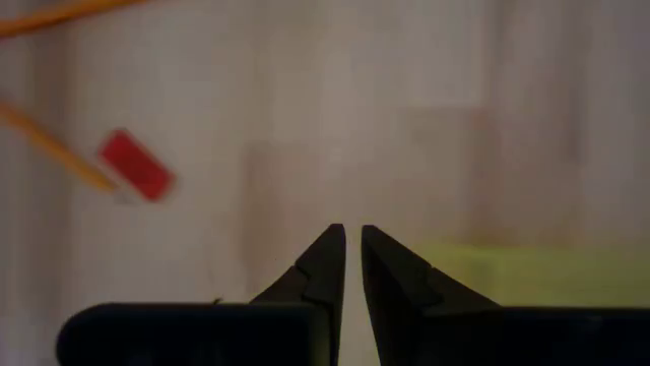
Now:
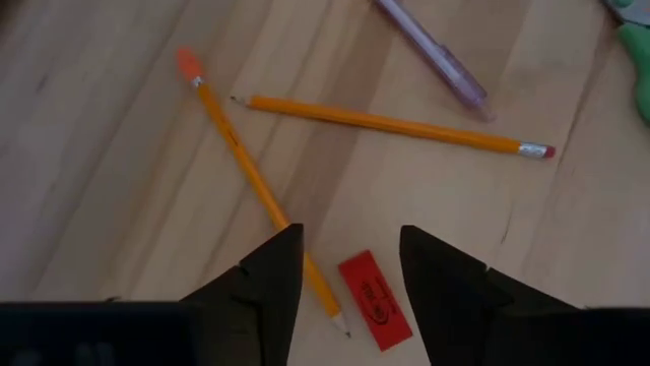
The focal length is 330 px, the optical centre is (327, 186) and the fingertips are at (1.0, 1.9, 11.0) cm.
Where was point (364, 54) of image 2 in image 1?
out of view
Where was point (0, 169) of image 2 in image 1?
out of view
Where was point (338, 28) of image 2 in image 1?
out of view
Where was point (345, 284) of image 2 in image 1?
[112, 165]
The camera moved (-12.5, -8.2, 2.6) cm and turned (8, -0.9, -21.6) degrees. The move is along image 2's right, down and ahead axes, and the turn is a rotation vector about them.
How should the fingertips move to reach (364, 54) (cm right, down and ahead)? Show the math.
In image 1: out of view, so can't triangulate
Estimated depth ≈ 19.6 cm
Right of the camera = (x - centre x) * depth / focal length = (364 - 327) * 19.6 / 330 = 2.2 cm
Down from the camera = (y - centre y) * depth / focal length = (54 - 186) * 19.6 / 330 = -7.8 cm
From the fingertips = (right, down, depth) - fingertips = (2.2, -7.8, 19.6) - (1.0, 1.9, 11.0) = (1.2, -9.7, 8.6) cm
Would the fingertips close on that exact spot? no
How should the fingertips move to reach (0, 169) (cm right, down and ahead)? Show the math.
In image 1: out of view, so can't triangulate
Estimated depth ≈ 19.7 cm
Right of the camera ≈ -19.8 cm
Down from the camera ≈ -1.0 cm
From the fingertips = (right, down, depth) - fingertips = (-19.8, -1.0, 19.7) - (1.0, 1.9, 11.0) = (-20.8, -2.9, 8.7) cm
Would the fingertips close on that exact spot? no
